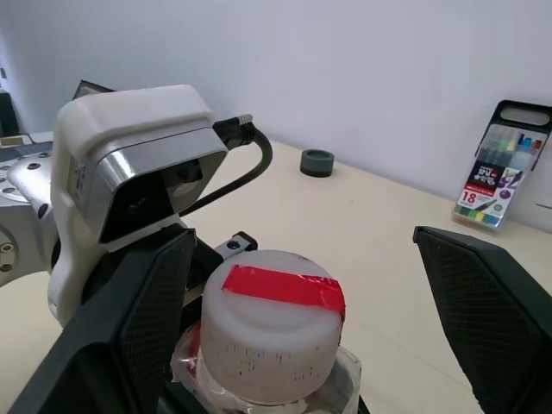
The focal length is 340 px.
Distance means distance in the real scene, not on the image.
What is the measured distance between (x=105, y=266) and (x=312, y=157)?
50.4 centimetres

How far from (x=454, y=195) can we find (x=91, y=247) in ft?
1.94

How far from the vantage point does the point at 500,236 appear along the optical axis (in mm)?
485

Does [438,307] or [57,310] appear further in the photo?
[57,310]

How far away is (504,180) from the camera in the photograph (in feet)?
1.55

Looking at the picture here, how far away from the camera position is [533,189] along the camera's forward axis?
19.53 inches

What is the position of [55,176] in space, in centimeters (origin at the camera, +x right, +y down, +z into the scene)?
(-6.9, -1.0, 10.7)

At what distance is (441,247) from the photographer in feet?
0.29

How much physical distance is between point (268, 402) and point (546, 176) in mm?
567

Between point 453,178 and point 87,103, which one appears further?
point 453,178

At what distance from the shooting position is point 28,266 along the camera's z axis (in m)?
0.16

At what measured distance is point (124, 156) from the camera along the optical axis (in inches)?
3.70

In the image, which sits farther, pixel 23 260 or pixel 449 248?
pixel 23 260

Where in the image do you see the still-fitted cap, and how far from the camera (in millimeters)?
(272,323), 88 millimeters

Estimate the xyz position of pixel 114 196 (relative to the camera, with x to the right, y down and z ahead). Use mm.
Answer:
(-44, -3, 95)

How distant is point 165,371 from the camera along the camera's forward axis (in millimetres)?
76

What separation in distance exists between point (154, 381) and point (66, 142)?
0.07m

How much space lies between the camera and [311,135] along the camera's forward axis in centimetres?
71.2
